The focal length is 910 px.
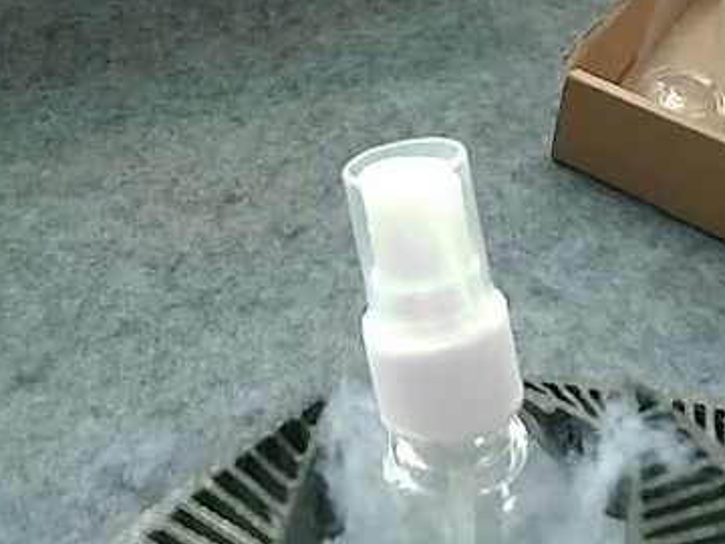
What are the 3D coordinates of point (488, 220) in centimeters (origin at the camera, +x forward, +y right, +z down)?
(31.7, 4.4, -1.8)

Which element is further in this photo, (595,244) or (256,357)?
(595,244)

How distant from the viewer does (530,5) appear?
39.7cm

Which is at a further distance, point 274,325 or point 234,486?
point 274,325

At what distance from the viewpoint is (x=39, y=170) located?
332 mm

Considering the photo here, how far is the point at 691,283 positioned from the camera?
0.300m

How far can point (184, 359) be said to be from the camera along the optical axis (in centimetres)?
28.1

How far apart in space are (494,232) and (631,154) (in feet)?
0.177

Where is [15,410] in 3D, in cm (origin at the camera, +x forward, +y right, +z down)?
(27.1, -10.1, 4.0)

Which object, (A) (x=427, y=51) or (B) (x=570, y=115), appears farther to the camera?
(A) (x=427, y=51)

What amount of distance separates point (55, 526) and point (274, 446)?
0.165m

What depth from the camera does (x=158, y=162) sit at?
1.099 feet

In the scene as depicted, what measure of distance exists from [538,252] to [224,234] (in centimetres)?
10.8

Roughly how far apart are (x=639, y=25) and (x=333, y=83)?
12.1cm

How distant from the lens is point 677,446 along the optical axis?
11.7 centimetres

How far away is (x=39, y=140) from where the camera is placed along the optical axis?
0.341 metres

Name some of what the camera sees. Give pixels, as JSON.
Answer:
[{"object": "clear bottle", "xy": [436, 482]}]

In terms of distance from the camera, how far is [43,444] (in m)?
0.264
